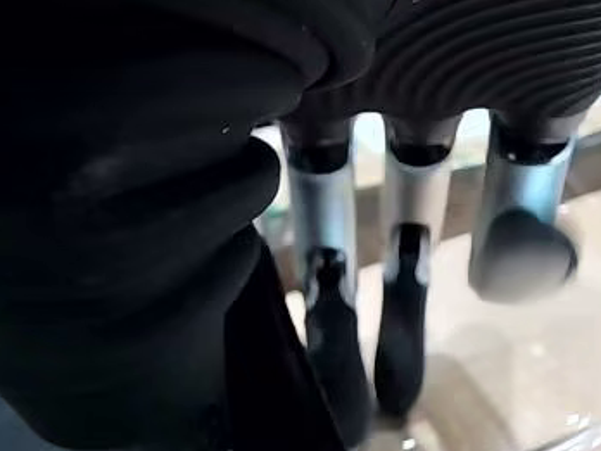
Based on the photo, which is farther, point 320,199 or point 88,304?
point 320,199

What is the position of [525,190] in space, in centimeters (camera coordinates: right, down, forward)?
(4.8, -0.7, 11.2)

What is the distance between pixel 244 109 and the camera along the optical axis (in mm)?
61

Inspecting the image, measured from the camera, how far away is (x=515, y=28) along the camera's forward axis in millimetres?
81

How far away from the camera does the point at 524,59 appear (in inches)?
3.37

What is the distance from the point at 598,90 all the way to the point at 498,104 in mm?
19

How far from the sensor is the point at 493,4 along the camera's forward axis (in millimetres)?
77

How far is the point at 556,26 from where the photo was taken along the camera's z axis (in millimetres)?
81

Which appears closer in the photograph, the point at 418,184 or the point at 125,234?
the point at 125,234

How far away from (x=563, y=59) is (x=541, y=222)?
3.9 centimetres

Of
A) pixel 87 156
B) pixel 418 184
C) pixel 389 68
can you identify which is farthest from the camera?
pixel 418 184

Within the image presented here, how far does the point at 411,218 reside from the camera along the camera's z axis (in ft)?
0.44

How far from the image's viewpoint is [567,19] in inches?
3.15

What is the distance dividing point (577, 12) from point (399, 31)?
0.083 feet

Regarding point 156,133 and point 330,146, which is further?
point 330,146

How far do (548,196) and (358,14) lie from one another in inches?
2.69

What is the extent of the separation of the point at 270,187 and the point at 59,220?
1.06 inches

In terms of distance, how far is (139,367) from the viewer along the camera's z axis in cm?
6.1

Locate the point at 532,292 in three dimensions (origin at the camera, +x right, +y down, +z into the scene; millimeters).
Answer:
(54, 16, 119)

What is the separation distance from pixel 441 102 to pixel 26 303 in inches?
2.94

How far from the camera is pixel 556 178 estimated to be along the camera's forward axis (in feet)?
0.37

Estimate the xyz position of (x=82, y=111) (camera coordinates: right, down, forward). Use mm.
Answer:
(-19, -9, 49)

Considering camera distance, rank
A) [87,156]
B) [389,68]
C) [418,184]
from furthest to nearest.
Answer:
[418,184] > [389,68] > [87,156]
